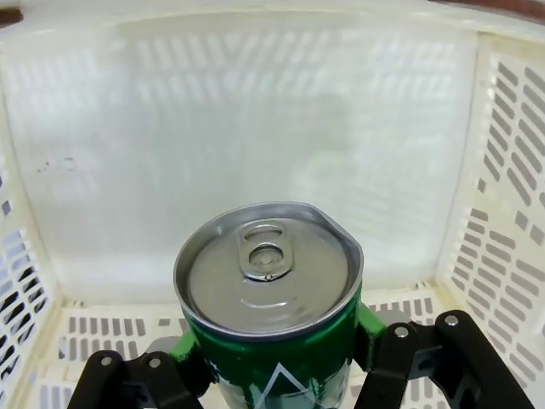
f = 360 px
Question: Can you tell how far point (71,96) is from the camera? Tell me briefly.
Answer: It's about 8.4 inches away.

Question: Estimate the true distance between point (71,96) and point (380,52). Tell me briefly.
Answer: Roughly 8.4 inches.

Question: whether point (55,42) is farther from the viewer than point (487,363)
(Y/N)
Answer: Y.

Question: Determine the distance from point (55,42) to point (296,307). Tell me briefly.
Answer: They're about 9.0 inches apart.

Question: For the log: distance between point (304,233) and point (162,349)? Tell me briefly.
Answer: 2.4 inches

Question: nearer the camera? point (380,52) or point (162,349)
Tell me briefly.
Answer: Closer: point (162,349)

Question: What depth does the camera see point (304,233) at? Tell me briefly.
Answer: I'd estimate 4.7 inches.

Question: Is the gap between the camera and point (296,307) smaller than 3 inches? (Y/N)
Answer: N.

